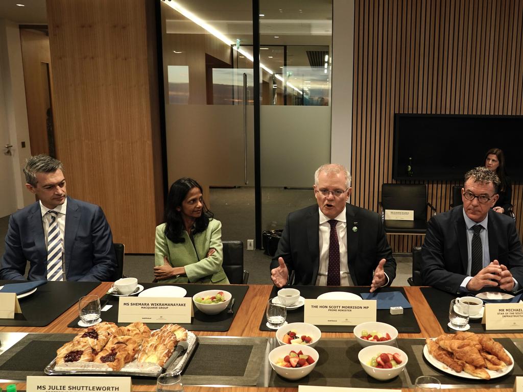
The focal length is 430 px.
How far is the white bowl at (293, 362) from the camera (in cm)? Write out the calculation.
Edges: (268, 358), (319, 358)
Physical span: about 17.7 cm
Span in pixels = 319 - 268 = 51 px
Distance = focal length * physical span / span in pixels = 430 * 17.7 / 51 = 149.2 cm
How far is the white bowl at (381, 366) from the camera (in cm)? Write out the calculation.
Edges: (358, 359), (407, 359)
Physical span: about 17.2 cm
Span in pixels = 407 - 358 = 49 px
Distance = focal length * physical span / span in pixels = 430 * 17.2 / 49 = 150.9 cm
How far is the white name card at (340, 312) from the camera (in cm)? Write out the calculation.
Edges: (304, 312), (376, 313)
Physical span: about 31.9 cm
Span in pixels = sqrt((376 - 304)^2 + (313 - 312)^2) = 72 px
Distance = focal length * physical span / span in pixels = 430 * 31.9 / 72 = 190.5 cm
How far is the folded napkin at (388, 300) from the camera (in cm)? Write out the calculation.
Edges: (360, 294), (411, 307)
Physical span: about 25.9 cm
Span in pixels = sqrt((411 - 360)^2 + (307 - 294)^2) = 53 px
Distance = focal length * physical span / span in pixels = 430 * 25.9 / 53 = 210.1 cm
